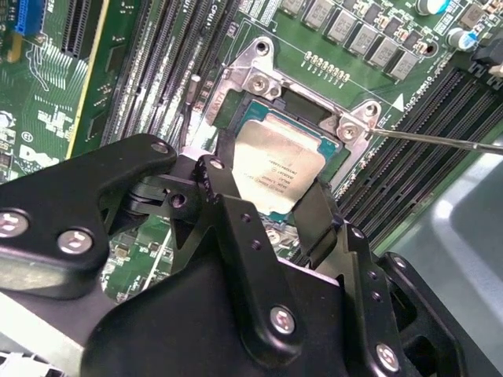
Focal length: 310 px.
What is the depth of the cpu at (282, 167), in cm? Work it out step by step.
Real size ≈ 4.2 cm
Endpoints: (235, 142), (311, 183)
Apparent size = √((311 − 235)² + (183 − 142)²) = 86 px
Depth = focal length × real size ÷ apparent size = 310 × 4.2 ÷ 86 = 15.1 cm
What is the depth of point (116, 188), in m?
0.08
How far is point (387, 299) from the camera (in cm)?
8.6
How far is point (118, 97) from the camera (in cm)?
13.8
